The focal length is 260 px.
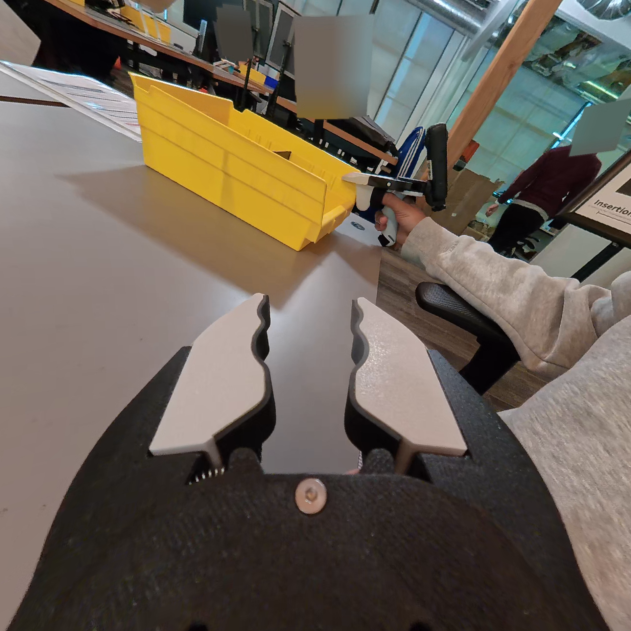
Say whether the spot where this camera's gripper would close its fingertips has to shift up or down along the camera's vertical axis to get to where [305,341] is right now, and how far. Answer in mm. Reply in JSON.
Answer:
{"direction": "down", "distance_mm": 34}

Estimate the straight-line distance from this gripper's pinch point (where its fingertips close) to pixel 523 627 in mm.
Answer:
124

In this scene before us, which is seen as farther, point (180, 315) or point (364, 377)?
point (180, 315)

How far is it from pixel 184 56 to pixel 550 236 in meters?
5.835

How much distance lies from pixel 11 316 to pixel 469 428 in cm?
24.8

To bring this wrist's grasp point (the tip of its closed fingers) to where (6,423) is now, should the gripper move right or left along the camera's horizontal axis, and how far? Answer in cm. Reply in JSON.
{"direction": "left", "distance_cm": 14.7}

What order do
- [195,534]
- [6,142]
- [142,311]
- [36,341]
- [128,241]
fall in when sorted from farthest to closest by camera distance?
1. [6,142]
2. [128,241]
3. [142,311]
4. [36,341]
5. [195,534]

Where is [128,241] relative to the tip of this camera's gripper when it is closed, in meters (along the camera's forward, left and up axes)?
(0.111, 0.179, 0.062)

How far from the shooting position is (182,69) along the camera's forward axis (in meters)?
2.168

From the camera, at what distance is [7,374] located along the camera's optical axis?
14.1cm

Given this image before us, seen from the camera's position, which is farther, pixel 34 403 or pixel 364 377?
pixel 34 403

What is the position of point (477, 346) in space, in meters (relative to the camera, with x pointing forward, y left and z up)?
(1.994, -1.222, -0.234)

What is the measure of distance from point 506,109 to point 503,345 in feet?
21.887

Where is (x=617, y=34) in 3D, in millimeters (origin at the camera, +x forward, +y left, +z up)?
(2640, -3006, 2803)

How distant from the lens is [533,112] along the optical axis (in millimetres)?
4727

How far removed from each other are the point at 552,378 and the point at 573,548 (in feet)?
0.869

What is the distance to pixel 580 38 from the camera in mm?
3419

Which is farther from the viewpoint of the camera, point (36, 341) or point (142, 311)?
point (142, 311)

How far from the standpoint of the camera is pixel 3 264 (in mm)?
187

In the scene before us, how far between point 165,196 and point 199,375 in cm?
35.8

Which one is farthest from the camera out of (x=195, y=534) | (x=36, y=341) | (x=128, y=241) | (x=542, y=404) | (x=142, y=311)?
(x=128, y=241)

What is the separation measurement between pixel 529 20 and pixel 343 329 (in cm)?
297.5

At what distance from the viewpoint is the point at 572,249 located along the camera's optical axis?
2281 mm

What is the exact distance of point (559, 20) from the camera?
3258 millimetres

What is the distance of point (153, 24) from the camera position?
6.375 feet

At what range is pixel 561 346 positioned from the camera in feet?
1.116

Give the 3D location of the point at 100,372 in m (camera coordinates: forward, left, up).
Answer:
(0.160, 0.130, -0.035)
